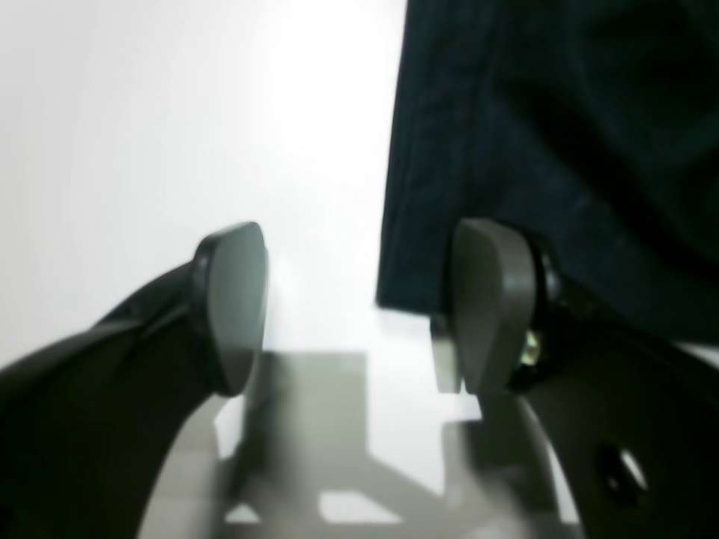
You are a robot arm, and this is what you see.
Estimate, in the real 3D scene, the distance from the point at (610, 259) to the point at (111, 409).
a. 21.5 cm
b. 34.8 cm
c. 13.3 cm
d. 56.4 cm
c. 13.3 cm
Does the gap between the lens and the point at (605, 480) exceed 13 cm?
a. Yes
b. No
b. No
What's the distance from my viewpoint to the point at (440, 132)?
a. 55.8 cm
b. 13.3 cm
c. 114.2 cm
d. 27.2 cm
b. 13.3 cm
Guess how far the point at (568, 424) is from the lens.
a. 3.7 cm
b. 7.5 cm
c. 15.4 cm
b. 7.5 cm
